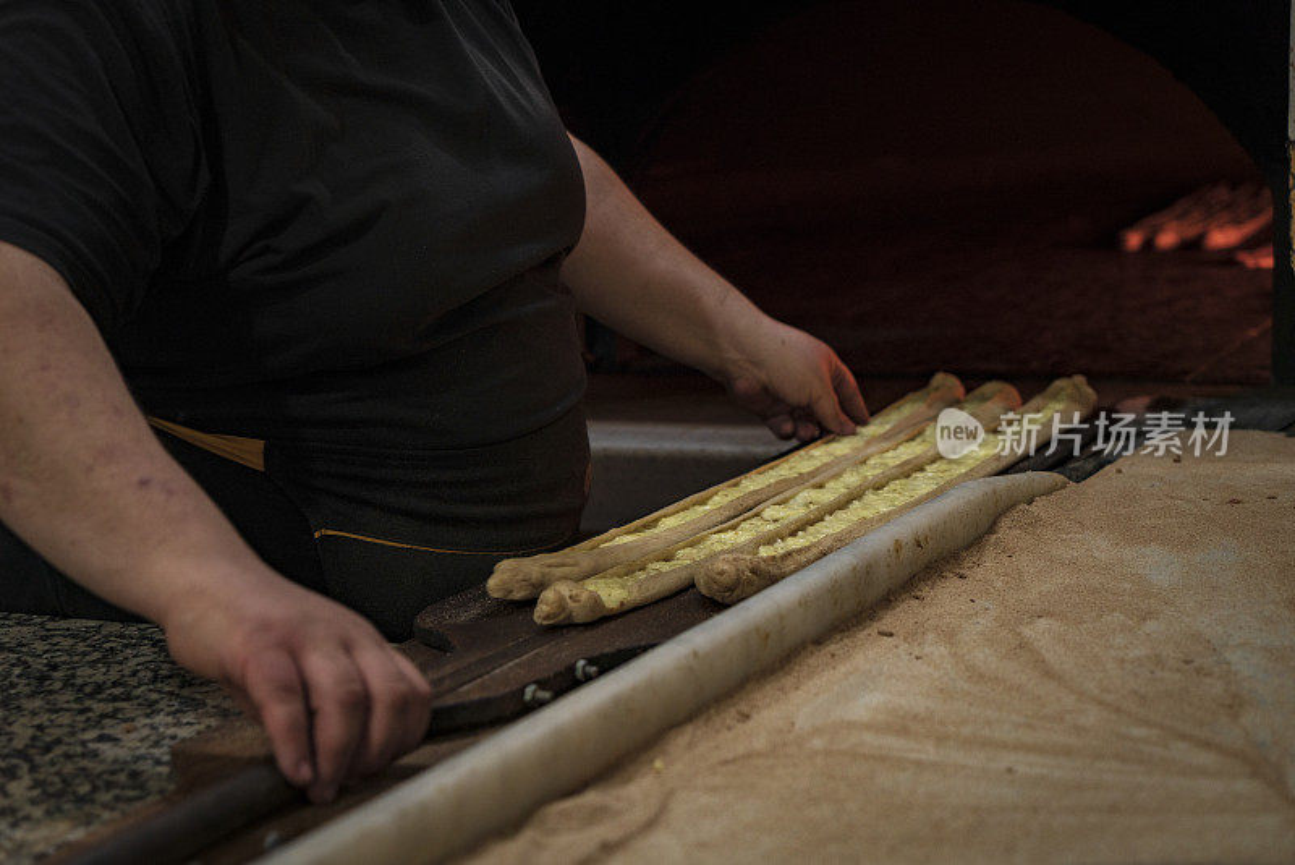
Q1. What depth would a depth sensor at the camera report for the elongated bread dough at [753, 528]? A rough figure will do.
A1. About 1.4 m.

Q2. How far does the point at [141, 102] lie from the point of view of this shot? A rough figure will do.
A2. About 1.1 m.

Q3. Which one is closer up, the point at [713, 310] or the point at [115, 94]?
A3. The point at [115, 94].

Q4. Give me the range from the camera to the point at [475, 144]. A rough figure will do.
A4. About 1.3 m.

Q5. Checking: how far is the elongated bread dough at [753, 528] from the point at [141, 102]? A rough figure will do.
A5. About 0.5 m.

